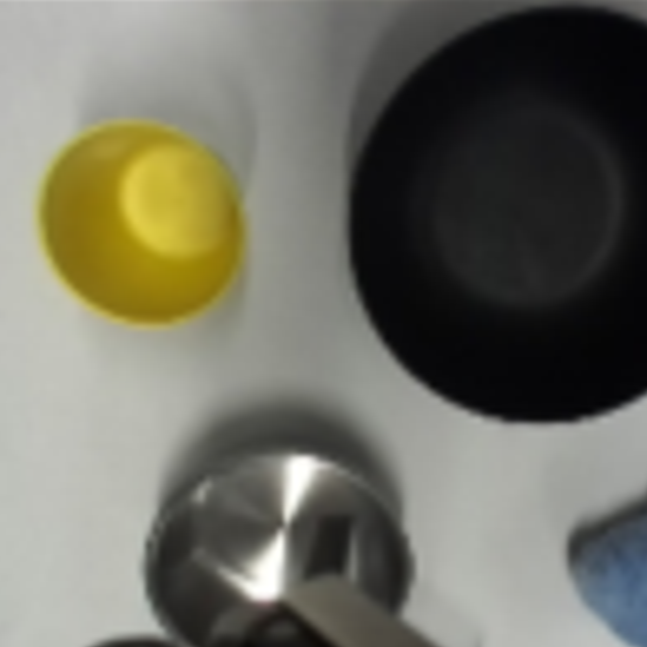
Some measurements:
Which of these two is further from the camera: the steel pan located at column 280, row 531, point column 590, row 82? the steel pan located at column 280, row 531
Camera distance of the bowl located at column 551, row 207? about 39.2 cm
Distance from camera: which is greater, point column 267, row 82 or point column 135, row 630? point column 135, row 630
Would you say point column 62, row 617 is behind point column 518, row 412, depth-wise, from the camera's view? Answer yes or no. yes
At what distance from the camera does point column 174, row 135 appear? about 32.1 cm
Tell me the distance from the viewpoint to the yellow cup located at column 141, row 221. about 40.0 cm
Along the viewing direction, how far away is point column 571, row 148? about 38.5 cm
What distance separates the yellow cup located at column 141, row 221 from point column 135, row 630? about 23.3 cm
